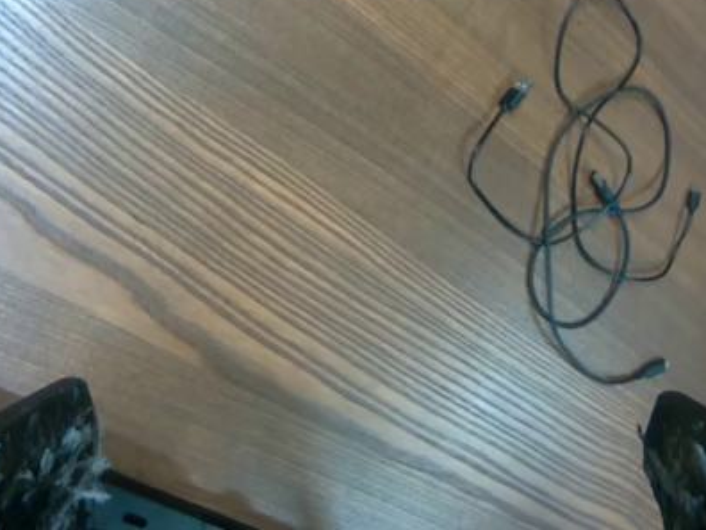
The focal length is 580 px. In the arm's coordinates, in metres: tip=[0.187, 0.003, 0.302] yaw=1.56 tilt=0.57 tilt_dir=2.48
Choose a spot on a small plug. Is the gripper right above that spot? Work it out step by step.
Small plug: pixel (514, 95)
Spot straight below the gripper: (207, 251)
Gap right in the image ~ 0.244 m
Gap up in the image ~ 0.124 m
Image right, in the arm's axes = (cos(yaw), sin(yaw)) = (cos(1.56), sin(1.56)) = (0.011, 1.000)
Image up, in the arm's axes = (-sin(yaw), cos(yaw)) = (-1.000, 0.011)
Move = gap right * image right + gap up * image up = 0.244 * (0.011, 1.000) + 0.124 * (-1.000, 0.011) = (-0.121, 0.245) m
Goal = tip + move = (0.187, 0.003) + (-0.121, 0.245) = (0.066, 0.248) m
Length of the move = sqrt((-0.121)**2 + 0.245**2) = 0.273 m
Lined up (within 0.02 m)? 0.273 >= 0.02, so no
